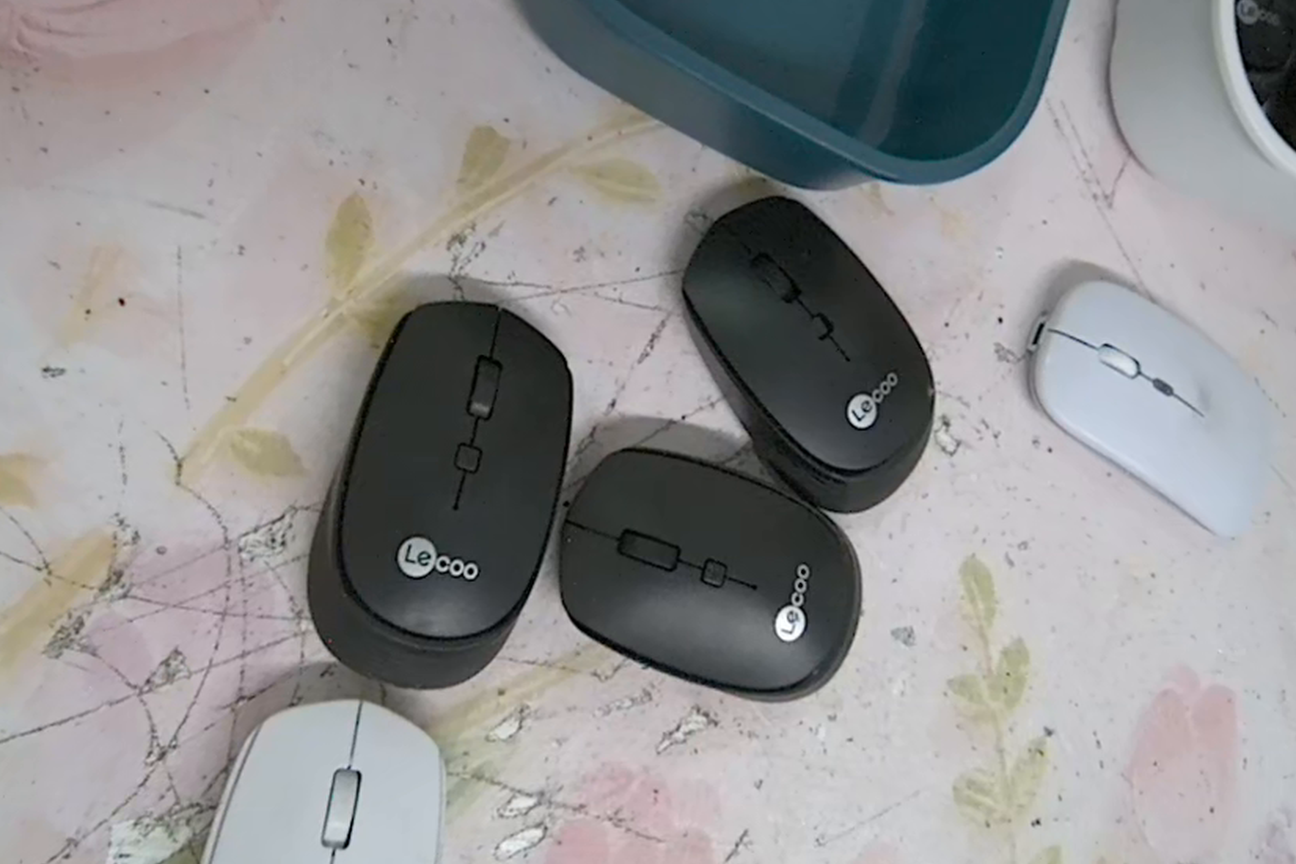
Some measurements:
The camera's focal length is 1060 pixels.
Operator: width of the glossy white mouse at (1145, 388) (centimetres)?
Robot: 5.6 centimetres
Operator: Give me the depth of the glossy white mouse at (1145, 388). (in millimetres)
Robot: 367 millimetres
